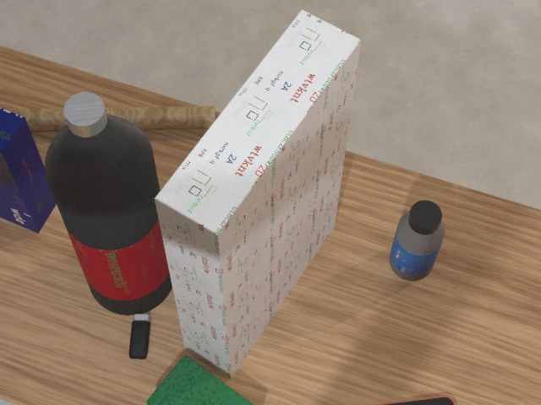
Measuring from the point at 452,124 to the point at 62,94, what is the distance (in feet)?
3.092

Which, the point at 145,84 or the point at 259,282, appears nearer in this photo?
the point at 259,282

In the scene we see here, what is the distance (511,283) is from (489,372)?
0.098 meters

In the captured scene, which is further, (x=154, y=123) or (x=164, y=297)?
(x=154, y=123)

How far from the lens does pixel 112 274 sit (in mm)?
924

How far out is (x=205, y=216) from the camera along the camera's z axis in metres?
0.703

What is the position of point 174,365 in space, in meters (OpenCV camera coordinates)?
(-0.093, 0.158, 0.992)

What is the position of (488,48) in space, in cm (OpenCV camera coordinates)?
(41.8, -29.6, 196.5)

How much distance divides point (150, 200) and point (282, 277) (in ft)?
0.560

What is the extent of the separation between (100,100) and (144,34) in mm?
1244

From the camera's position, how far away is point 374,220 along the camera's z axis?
1.065m

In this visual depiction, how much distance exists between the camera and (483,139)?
73.70 inches

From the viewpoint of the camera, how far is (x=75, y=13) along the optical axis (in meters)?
1.997

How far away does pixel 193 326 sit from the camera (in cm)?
91.1

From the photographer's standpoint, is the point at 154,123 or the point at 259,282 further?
the point at 154,123

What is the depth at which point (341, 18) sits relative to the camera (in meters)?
1.995

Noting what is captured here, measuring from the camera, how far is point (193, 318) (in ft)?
2.919
